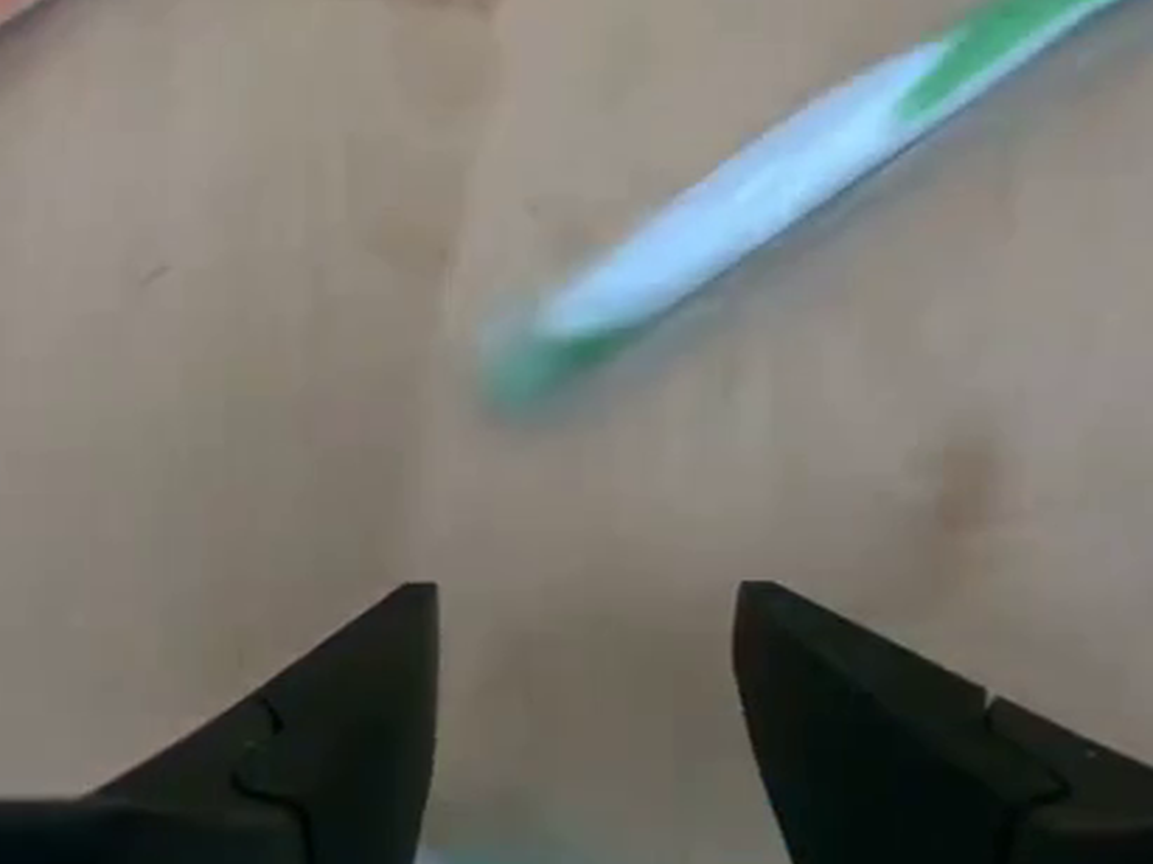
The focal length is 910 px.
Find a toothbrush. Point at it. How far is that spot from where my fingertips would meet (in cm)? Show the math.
Where the fingertips would meet: at (585, 617), depth ≈ 10.9 cm
Toothbrush: at (826, 147), depth ≈ 11.6 cm
Forward = object depth − fingertip depth = 11.6 − 10.9 = 0.7 cm
Right of the fingertips ≈ 3.2 cm
Down from the fingertips ≈ -5.9 cm
Distance = √(forward² + right² + down²) = √(0.7² + 3.2² + (-5.9)²) = 6.7 cm
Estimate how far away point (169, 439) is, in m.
0.137
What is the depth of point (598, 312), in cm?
12.6
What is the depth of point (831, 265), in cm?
12.4
